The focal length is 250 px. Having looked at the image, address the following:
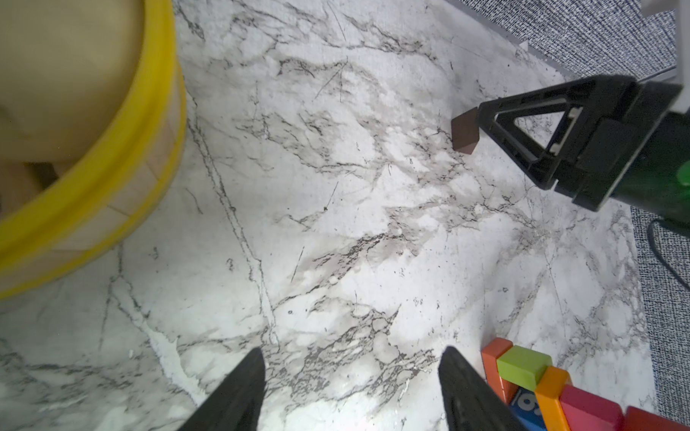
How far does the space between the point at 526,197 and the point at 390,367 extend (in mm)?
247

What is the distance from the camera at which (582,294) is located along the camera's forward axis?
0.344 meters

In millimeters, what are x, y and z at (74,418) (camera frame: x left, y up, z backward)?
(113, -79, -108)

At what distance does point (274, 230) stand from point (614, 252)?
0.562m

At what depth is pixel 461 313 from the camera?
0.224 metres

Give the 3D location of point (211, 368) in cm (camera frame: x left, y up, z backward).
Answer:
(6.9, -7.4, -13.2)

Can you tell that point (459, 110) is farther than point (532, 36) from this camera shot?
No

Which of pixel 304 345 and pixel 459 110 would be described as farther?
pixel 459 110

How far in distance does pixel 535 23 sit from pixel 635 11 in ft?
0.445

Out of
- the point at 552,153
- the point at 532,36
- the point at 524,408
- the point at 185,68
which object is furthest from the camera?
the point at 532,36

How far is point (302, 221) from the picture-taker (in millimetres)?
164

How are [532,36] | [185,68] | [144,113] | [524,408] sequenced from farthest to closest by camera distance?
[532,36], [524,408], [185,68], [144,113]

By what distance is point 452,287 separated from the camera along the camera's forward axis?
0.223 meters

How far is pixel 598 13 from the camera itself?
34.1 centimetres

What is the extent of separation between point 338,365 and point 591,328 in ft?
1.309

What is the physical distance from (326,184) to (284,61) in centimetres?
8.0

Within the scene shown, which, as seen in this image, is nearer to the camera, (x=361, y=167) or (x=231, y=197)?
(x=231, y=197)

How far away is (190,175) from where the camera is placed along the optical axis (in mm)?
137

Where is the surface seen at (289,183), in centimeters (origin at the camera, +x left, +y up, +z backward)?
(3.5, 1.9, -16.3)

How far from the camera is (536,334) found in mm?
279

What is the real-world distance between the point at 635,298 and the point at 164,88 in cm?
71.5

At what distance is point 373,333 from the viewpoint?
7.07 inches

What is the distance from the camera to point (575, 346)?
0.320m
